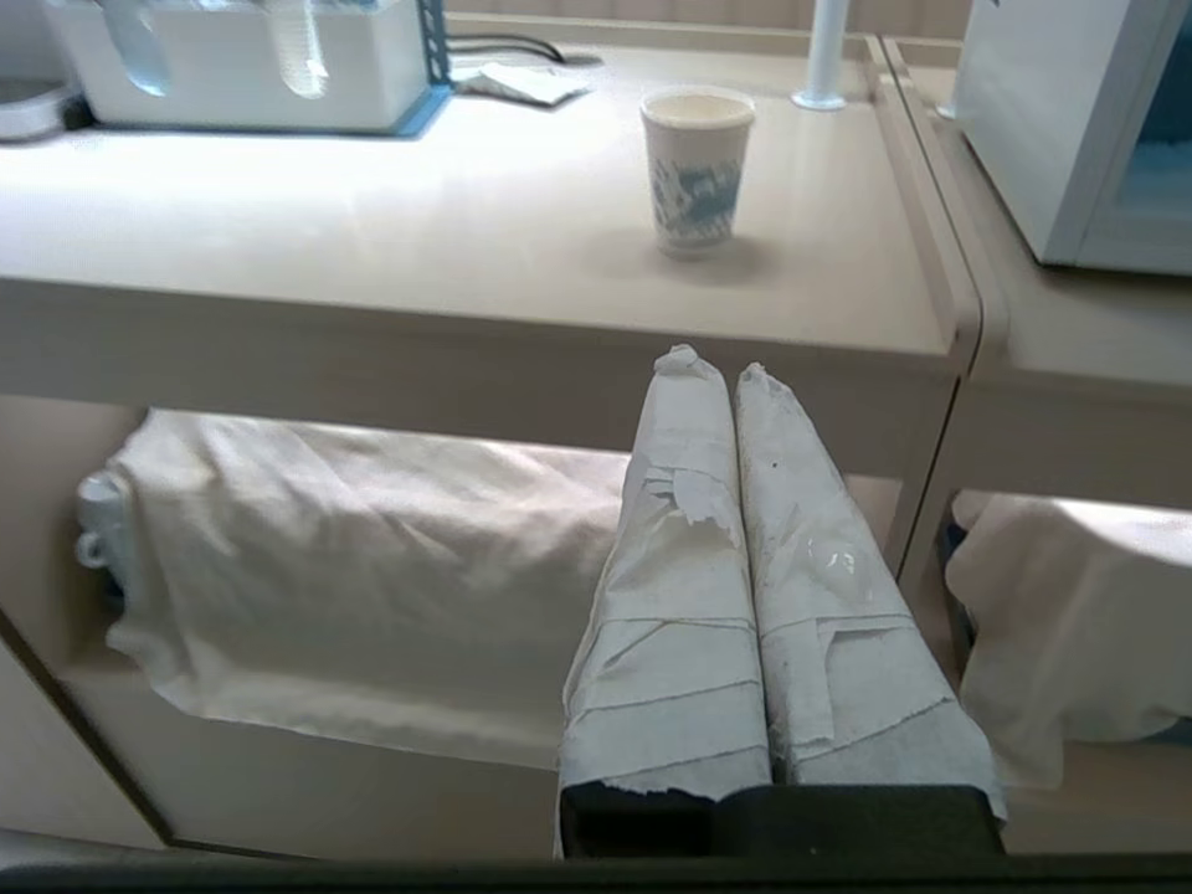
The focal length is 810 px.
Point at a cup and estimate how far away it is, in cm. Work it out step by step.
Position in the image: (695, 167)
Edge pixels: (695, 88), (708, 247)
Span in the image = √((708 - 695)² + (247 - 88)²) = 160 px
True span ≈ 10.6 cm
Depth = focal length × true span / span in the image = 810 × 10.6 / 160 = 53.7 cm
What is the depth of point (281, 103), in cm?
72.5
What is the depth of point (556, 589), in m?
0.792
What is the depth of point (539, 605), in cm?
80.1
